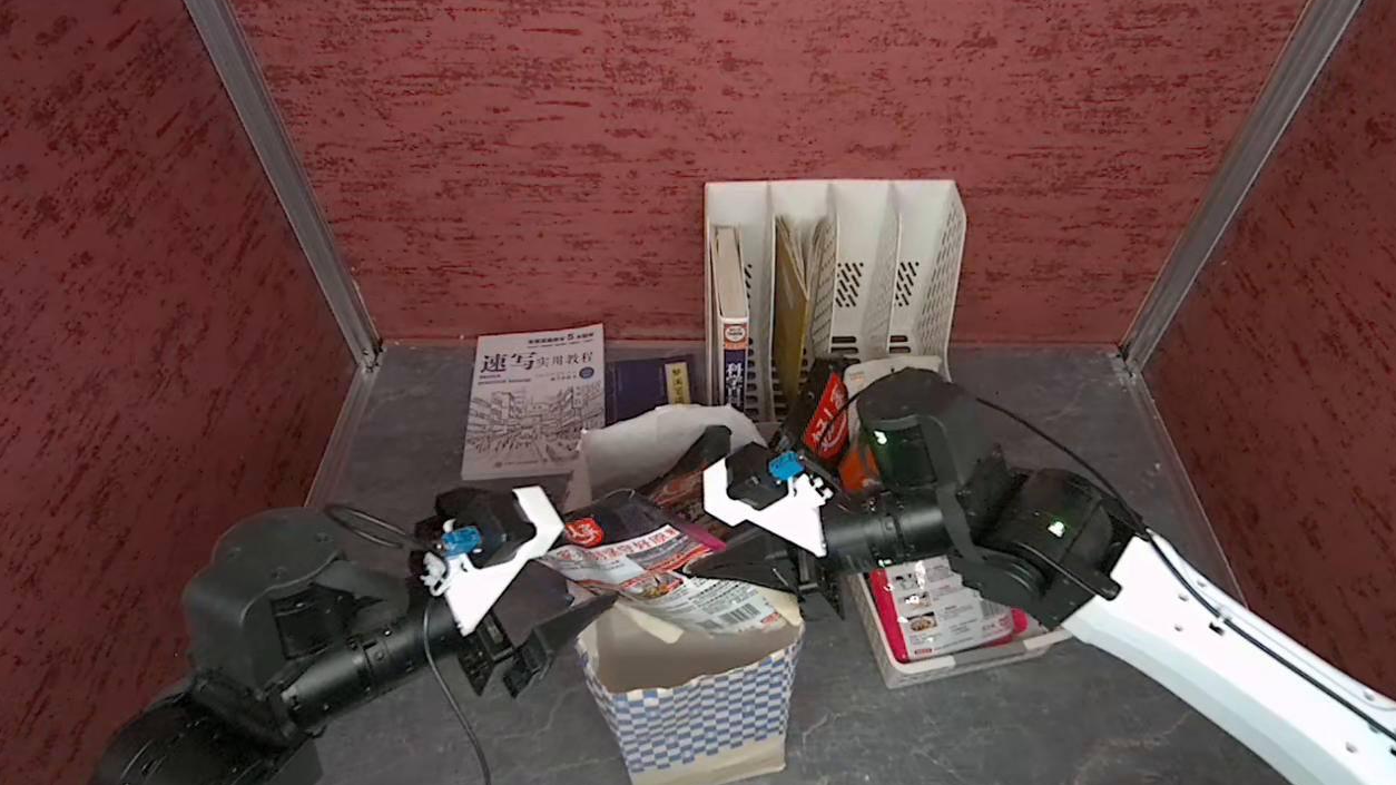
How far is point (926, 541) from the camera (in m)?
0.520
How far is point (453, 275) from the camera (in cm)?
117.8
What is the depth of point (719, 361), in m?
0.971
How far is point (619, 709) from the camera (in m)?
0.631
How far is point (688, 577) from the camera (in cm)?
60.1
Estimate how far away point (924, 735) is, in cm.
86.8
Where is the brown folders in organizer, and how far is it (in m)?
(803, 280), 0.986 m
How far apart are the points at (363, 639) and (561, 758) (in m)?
0.462
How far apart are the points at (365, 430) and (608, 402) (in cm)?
34.5
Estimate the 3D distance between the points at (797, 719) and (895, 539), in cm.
43.0
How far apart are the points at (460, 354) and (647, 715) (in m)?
0.752
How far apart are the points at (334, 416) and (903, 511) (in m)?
0.978
